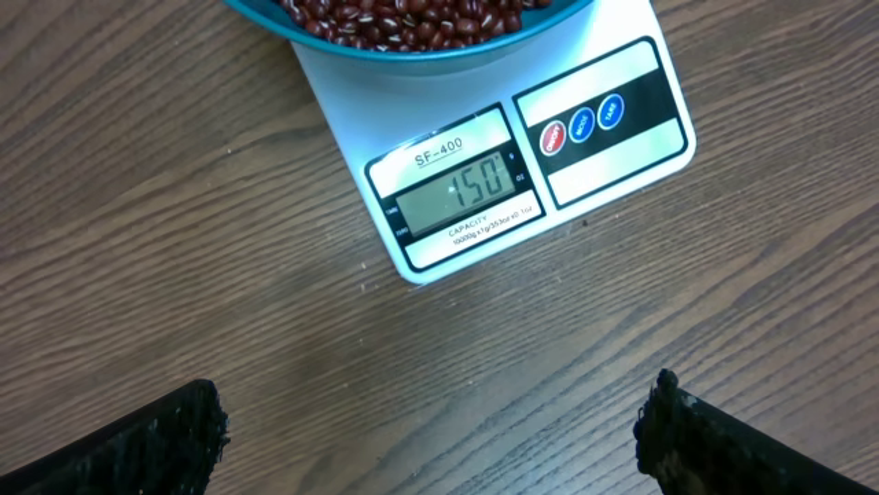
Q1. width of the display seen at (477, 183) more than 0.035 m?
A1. No.

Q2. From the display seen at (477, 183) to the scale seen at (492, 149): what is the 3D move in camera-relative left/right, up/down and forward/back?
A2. Right by 0.007 m, up by 0.015 m and back by 0.002 m.

